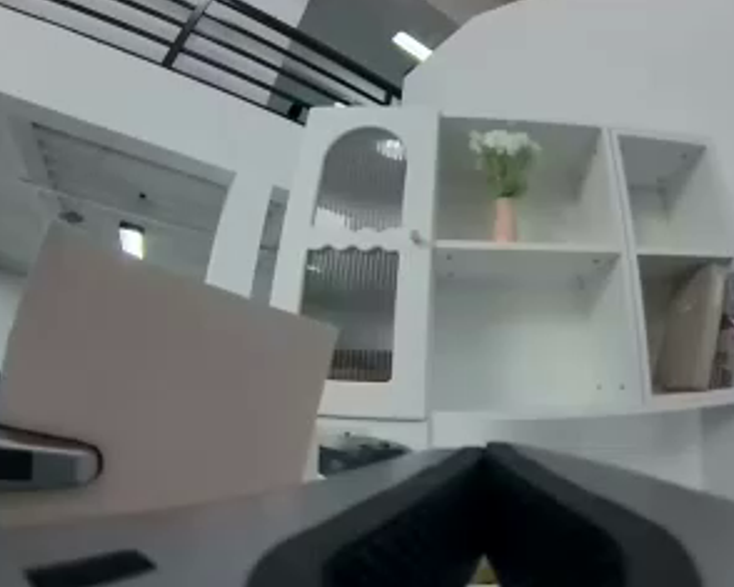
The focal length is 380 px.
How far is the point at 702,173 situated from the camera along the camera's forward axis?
0.648m

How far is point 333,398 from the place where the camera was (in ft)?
2.240

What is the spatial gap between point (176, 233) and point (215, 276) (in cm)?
180.6

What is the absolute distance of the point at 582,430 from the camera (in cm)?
99.0

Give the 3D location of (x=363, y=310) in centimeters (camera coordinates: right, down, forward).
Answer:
(-0.7, 3.2, 71.0)

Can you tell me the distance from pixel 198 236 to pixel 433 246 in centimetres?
328.4

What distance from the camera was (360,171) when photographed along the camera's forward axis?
2.559 feet

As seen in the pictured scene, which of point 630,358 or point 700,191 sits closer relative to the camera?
point 630,358

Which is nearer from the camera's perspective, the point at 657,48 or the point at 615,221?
the point at 615,221

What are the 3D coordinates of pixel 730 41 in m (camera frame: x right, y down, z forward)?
(1.090, -0.803, 0.656)

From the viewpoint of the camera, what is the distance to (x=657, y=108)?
876mm

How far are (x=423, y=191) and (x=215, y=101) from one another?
5.914ft

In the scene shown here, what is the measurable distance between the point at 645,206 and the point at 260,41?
266.2cm

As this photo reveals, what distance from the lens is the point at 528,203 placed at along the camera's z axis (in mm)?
938

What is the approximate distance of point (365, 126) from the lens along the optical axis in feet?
2.622

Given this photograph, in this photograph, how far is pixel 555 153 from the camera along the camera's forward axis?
82.4 cm

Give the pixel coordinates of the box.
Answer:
[163,395]
